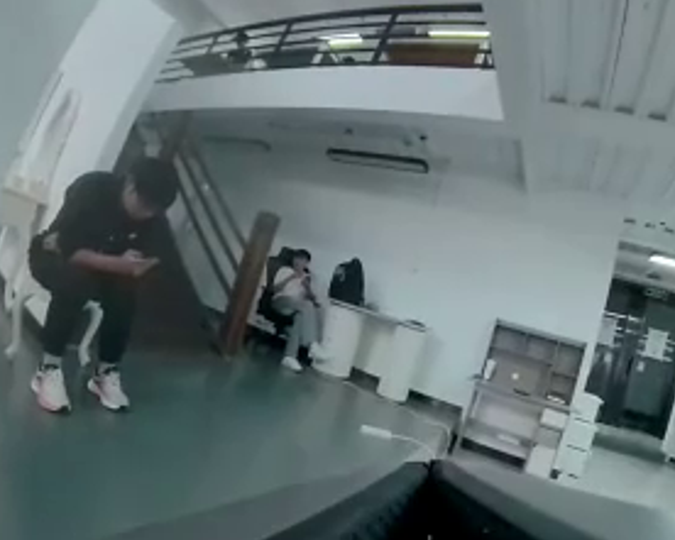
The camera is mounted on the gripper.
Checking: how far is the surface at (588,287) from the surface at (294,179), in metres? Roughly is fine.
4.0 m.
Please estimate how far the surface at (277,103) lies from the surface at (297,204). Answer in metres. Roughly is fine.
1.5 m.
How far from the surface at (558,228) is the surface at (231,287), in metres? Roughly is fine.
3.4 m.
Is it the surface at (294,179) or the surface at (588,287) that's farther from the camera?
The surface at (294,179).
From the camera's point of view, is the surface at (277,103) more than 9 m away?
No.
